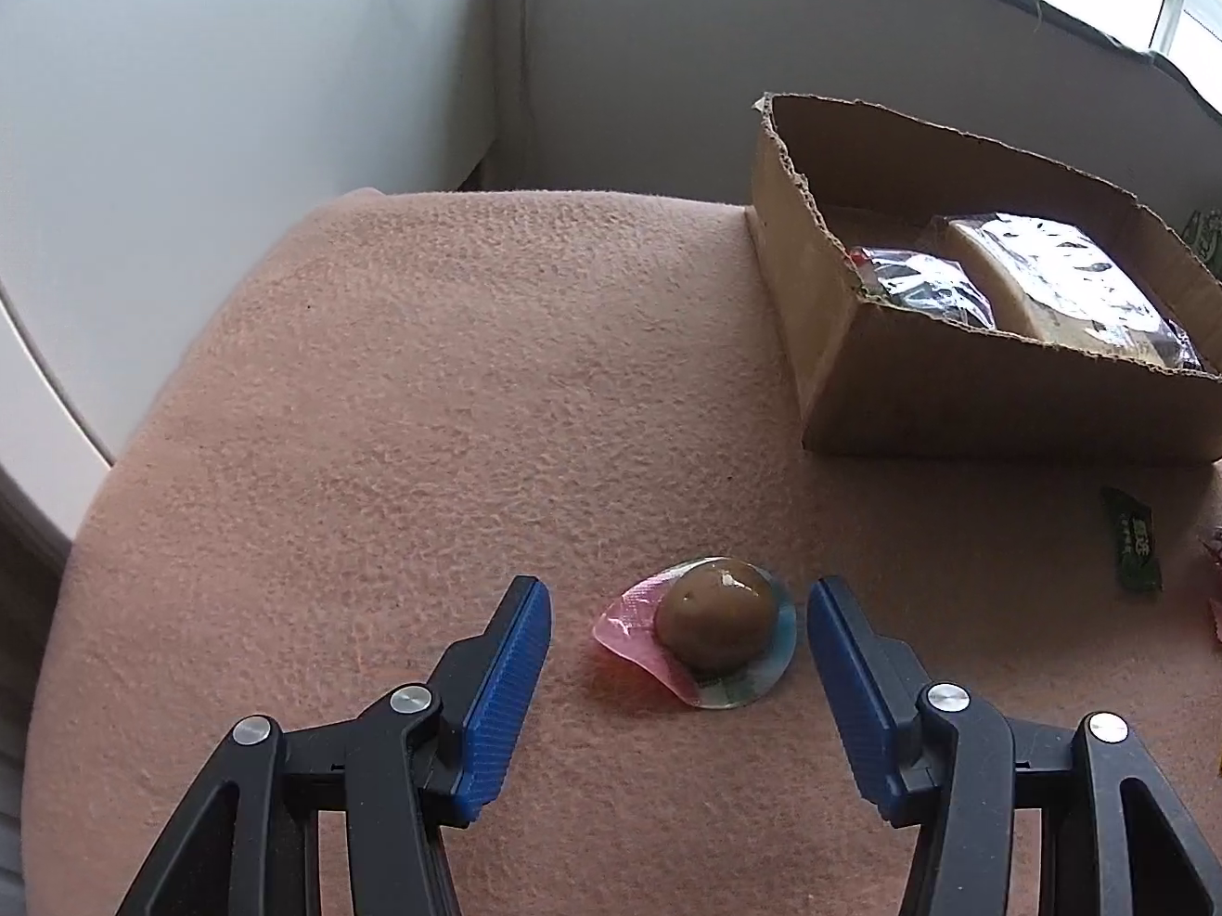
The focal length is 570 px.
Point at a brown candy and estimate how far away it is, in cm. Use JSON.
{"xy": [718, 613], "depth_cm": 12.6}
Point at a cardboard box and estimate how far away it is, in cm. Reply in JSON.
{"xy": [888, 380], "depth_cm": 14.4}
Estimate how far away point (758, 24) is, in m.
0.522
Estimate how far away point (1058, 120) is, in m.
0.563
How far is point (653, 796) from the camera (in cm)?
10.8
